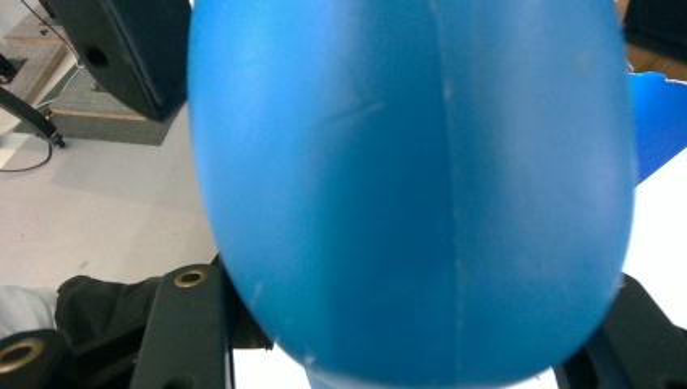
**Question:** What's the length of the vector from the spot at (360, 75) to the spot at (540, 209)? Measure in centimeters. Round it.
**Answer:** Estimated: 3cm.

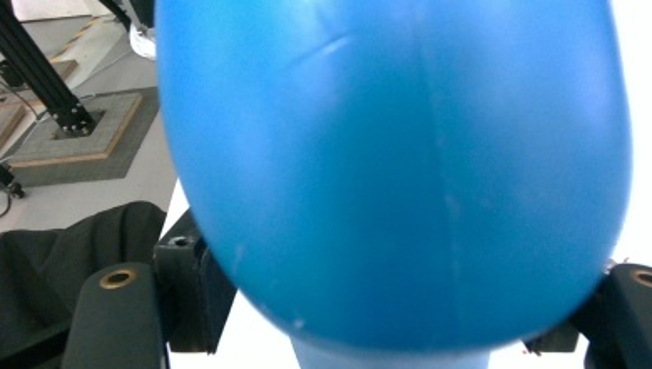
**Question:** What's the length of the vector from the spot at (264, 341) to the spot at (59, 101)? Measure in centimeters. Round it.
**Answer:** Estimated: 156cm.

